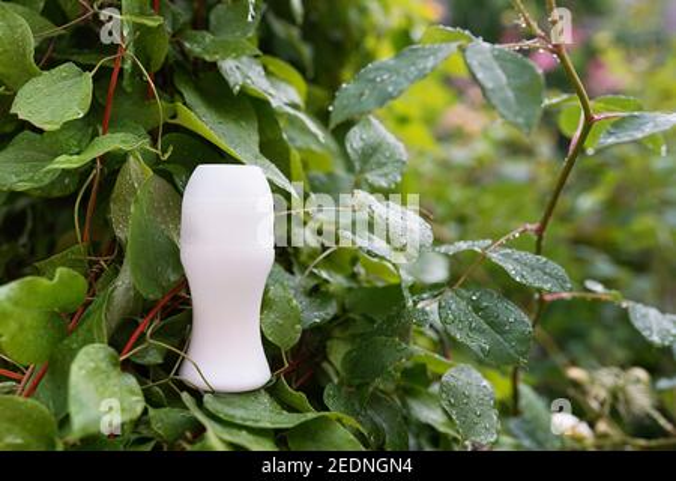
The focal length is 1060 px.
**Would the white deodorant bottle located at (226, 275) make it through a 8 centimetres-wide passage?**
Yes.

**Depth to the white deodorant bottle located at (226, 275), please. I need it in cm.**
That's 46.8 centimetres.

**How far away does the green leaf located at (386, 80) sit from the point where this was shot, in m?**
About 0.535 metres.

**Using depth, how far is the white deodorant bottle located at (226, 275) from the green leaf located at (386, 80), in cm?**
Around 13.9 centimetres.

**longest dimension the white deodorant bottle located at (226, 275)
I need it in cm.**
Roughly 9.8 centimetres.

